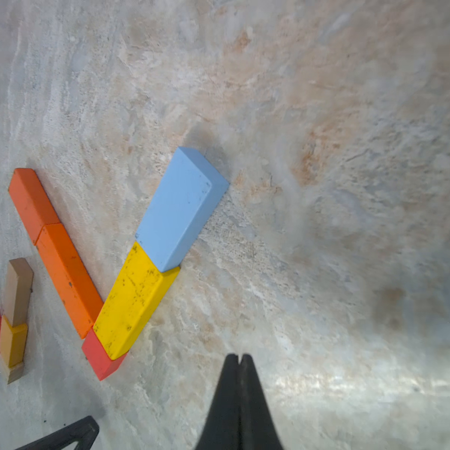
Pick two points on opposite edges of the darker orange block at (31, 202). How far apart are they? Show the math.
Real span ≈ 3.1 cm
Endpoints: (16, 210), (47, 195)
Span in pixels = √((47 - 16)² + (210 - 195)²) = 34 px
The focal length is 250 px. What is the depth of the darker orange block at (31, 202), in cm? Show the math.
Depth = focal length · real span / span in pixels = 250 · 3.1 / 34 = 22.8 cm
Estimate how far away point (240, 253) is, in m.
0.134
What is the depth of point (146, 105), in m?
0.154
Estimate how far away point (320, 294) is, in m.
0.115
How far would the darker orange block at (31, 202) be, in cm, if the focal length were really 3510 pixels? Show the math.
Depth = focal length · real span / span in pixels = 3510 · 3.1 / 34 = 320.0 cm
